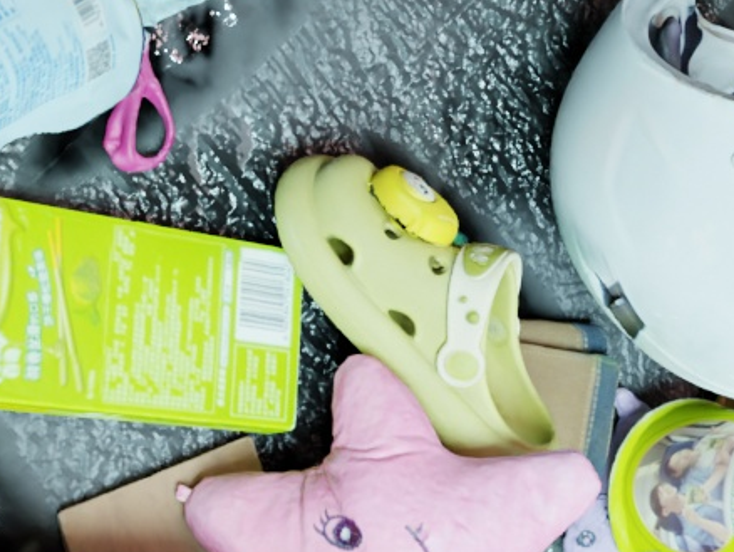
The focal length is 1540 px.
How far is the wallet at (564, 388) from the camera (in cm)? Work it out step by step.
Endpoints: (596, 326), (597, 472)
True size ≈ 7.6 cm
Size in pixels = √((597 − 596)² + (472 − 326)²) = 146 px
Distance from the camera = focal length × true size ÷ size in pixels = 1540 × 7.6 ÷ 146 = 80.2 cm
